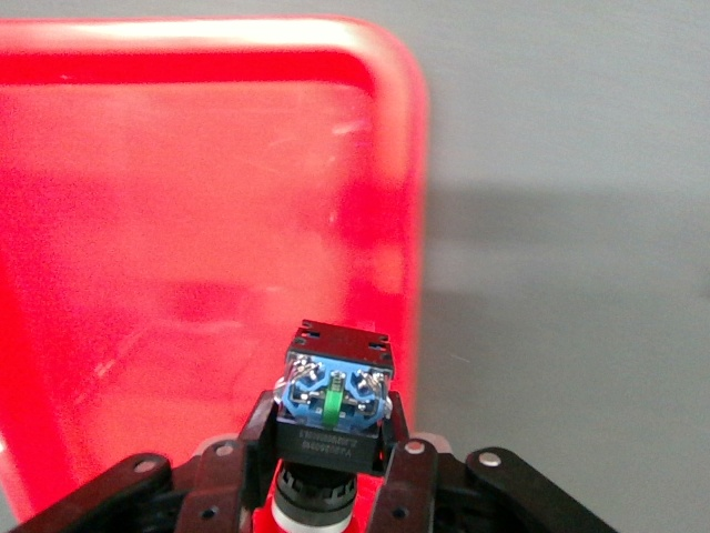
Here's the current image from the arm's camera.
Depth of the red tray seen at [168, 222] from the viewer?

The distance from the camera to the red tray seen at [168, 222] comes out to 249 mm.

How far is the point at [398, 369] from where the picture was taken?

The point at [398, 369] is at a depth of 265 mm.

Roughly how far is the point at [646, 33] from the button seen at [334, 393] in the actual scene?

The distance separating the point at [646, 33] and the button seen at [334, 393] is roughly 229 mm.

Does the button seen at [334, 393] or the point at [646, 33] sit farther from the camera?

Depth comparison of the button seen at [334, 393] and the point at [646, 33]: the farther is the point at [646, 33].

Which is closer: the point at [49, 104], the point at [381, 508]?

Of the point at [49, 104] and the point at [381, 508], the shallower in depth is the point at [381, 508].

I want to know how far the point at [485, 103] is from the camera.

Measured from the camera, the point at [485, 103] is 223 mm away.

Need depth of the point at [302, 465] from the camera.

In this image, the depth of the point at [302, 465] is roughly 143 mm.

